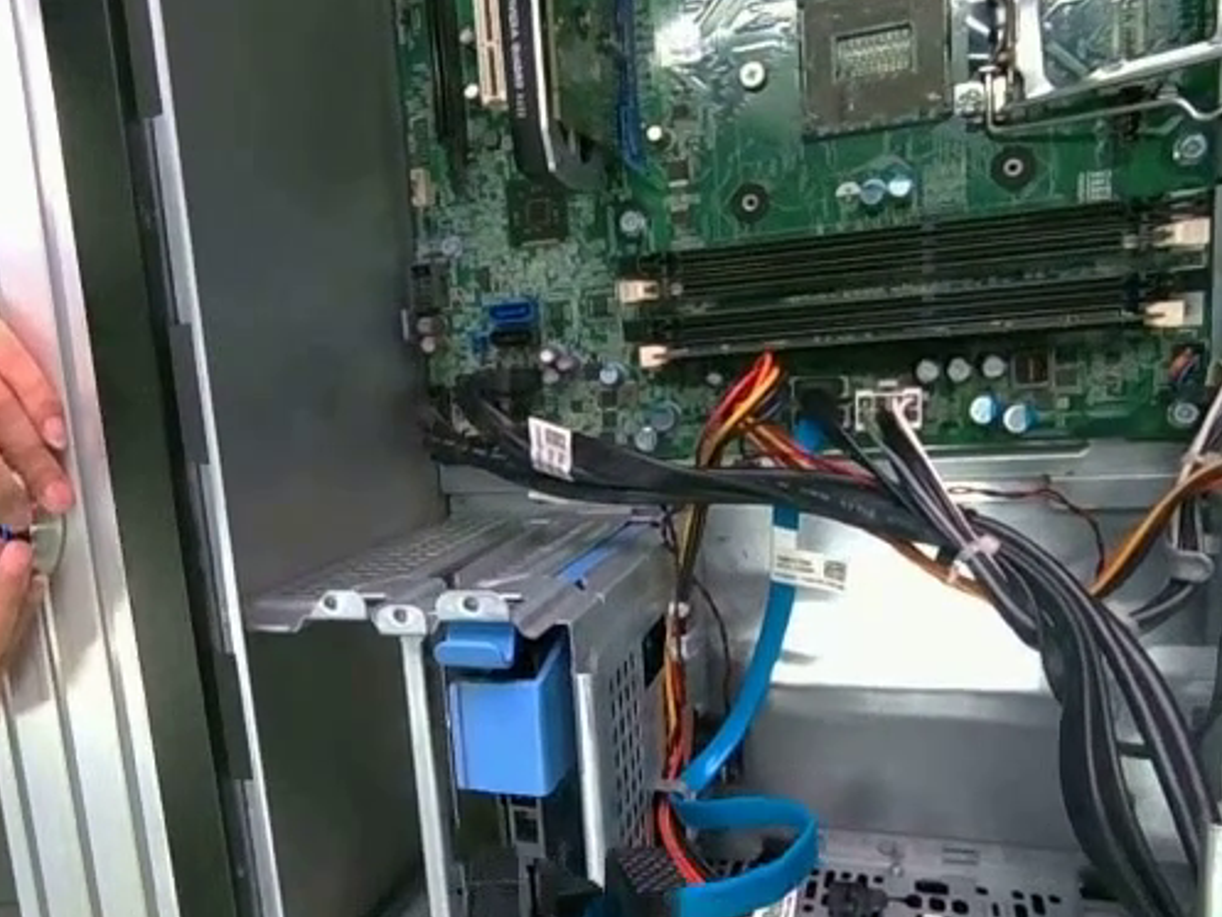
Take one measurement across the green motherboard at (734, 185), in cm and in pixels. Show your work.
Real size ≈ 24.2 cm
Opposite edges: (411, 185), (1213, 185)
Size in the image = 1213 - 411 = 802 px
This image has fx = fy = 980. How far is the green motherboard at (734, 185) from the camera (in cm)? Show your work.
Distance = focal length × real size / size in the image = 980 × 24.2 / 802 = 29.6 cm
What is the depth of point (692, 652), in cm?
28.6
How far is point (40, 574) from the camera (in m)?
0.468
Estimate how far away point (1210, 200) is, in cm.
25.9
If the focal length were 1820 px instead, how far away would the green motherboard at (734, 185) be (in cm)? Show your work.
Distance = focal length × real size / size in the image = 1820 × 24.2 / 802 = 54.9 cm
